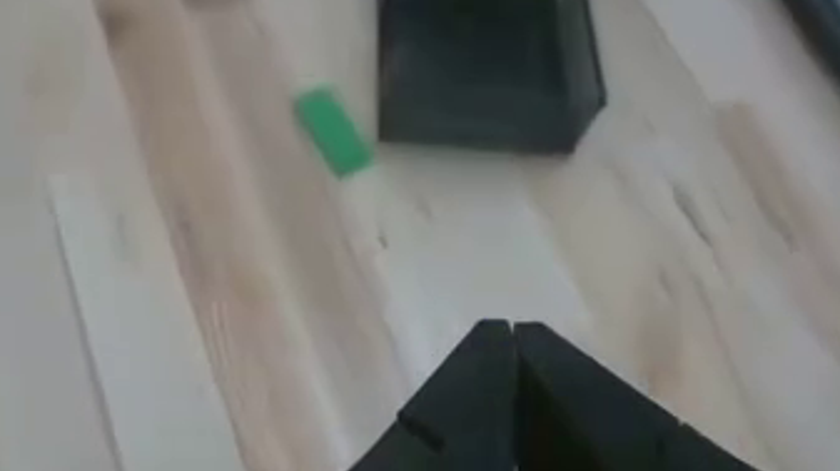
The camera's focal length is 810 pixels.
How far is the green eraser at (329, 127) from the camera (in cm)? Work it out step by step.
Real size ~ 4.9 cm
Endpoints: (306, 92), (357, 169)
Size in the image = sqrt((357 - 306)**2 + (169 - 92)**2) = 92 px
Depth = focal length * real size / size in the image = 810 * 4.9 / 92 = 43.1 cm
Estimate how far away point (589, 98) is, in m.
0.42
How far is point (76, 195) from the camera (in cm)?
37.0
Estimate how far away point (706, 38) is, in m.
0.49
